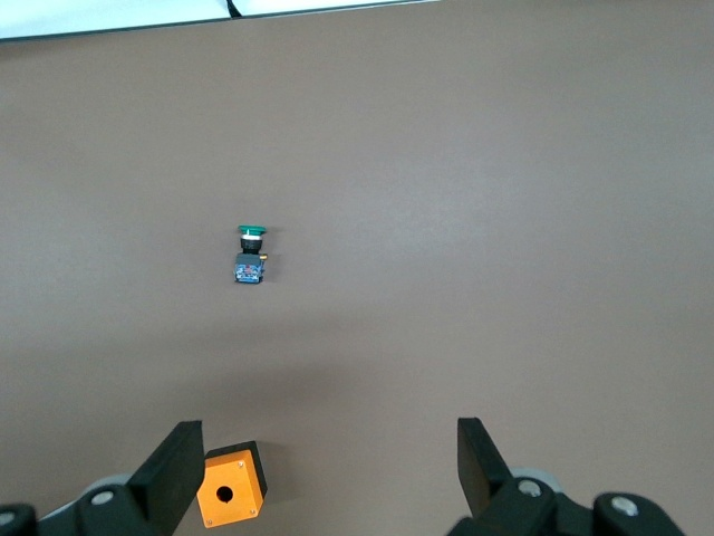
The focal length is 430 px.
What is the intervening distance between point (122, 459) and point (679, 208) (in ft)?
2.89

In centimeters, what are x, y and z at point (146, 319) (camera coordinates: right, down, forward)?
(-30.6, 7.2, 61.8)

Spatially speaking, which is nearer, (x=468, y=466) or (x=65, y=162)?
(x=468, y=466)

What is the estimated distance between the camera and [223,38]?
605 mm

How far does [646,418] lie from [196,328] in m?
0.66

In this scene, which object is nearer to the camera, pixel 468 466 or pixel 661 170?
pixel 468 466

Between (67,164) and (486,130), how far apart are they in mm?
599

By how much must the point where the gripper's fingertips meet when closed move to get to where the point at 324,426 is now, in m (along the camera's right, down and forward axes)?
(-0.041, 0.166, 0.458)

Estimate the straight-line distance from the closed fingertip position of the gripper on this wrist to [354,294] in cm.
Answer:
45.3

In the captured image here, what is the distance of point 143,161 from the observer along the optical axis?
2.004 ft

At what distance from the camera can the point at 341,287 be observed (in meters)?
0.61

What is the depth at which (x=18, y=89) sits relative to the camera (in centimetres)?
60.9

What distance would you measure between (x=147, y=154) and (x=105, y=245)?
0.470 feet

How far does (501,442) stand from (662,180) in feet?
1.45

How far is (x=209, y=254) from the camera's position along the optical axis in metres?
0.61

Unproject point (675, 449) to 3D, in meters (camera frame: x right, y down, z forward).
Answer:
(0.459, 0.261, 0.622)

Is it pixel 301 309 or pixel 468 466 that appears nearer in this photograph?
pixel 468 466

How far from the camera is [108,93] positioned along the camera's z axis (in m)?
0.61

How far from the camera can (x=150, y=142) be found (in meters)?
0.61

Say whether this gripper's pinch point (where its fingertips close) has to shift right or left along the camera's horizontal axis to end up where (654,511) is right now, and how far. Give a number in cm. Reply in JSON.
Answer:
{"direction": "right", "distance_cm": 7.5}

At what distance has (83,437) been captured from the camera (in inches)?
24.50

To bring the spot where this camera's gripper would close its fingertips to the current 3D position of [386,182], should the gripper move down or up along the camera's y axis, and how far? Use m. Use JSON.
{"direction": "up", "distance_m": 0.183}

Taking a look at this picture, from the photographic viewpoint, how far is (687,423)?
24.41 inches

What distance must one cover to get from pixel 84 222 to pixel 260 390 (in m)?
0.35

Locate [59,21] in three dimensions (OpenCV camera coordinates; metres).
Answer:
(-0.412, -0.340, 0.588)
